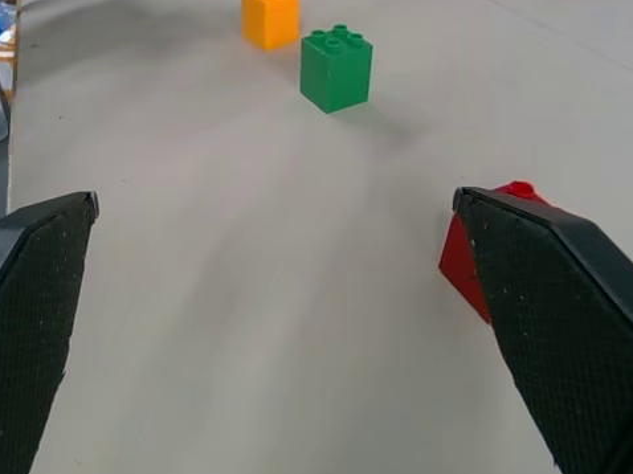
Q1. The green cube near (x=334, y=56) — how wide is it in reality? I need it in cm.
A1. 4.1 centimetres

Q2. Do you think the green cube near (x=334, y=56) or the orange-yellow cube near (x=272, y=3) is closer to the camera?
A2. the green cube

